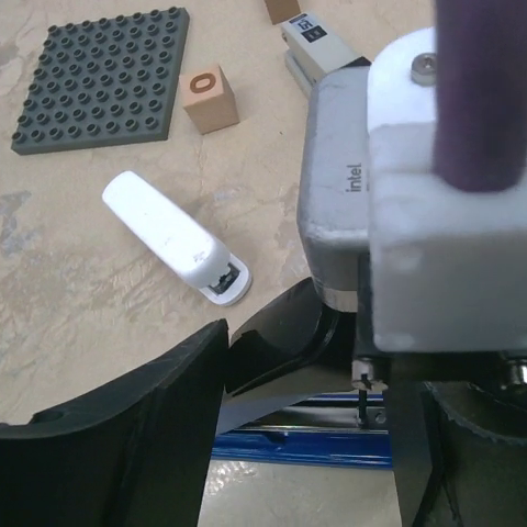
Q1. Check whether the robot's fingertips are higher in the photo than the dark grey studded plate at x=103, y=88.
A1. no

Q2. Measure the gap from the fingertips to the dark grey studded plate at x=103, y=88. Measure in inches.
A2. 11.9

